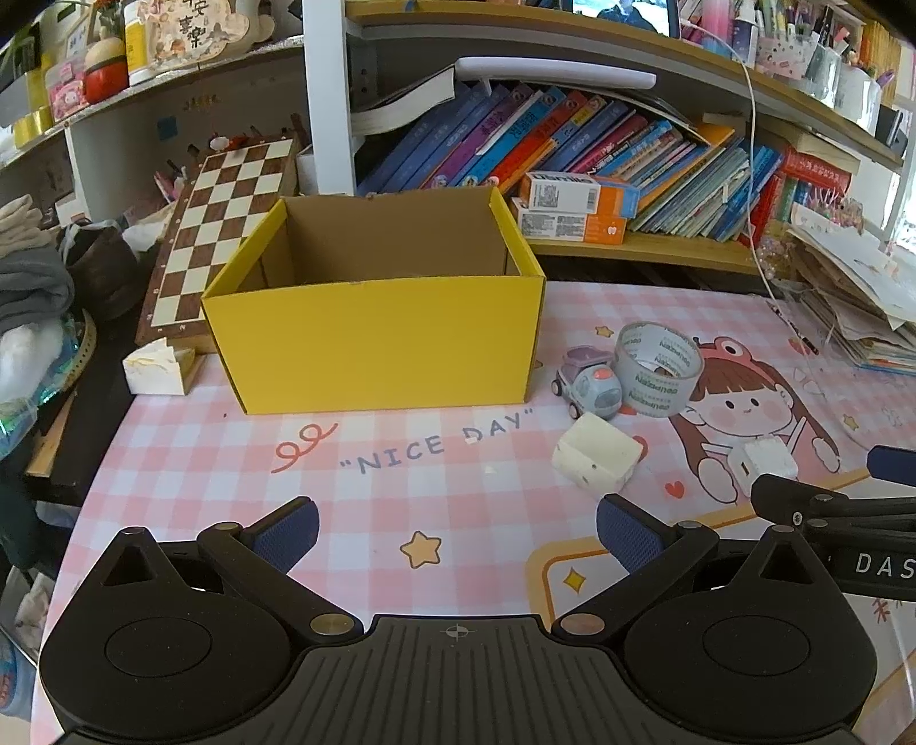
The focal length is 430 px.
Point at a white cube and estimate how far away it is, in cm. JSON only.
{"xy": [597, 451], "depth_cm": 27.9}
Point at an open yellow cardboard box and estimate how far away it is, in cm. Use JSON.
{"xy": [373, 338], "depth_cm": 29.1}
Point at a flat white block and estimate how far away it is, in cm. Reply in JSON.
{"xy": [763, 461], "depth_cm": 27.2}
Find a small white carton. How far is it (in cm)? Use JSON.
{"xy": [155, 367], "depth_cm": 33.3}
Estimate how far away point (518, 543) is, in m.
0.26
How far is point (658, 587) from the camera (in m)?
0.07
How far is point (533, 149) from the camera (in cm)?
47.2
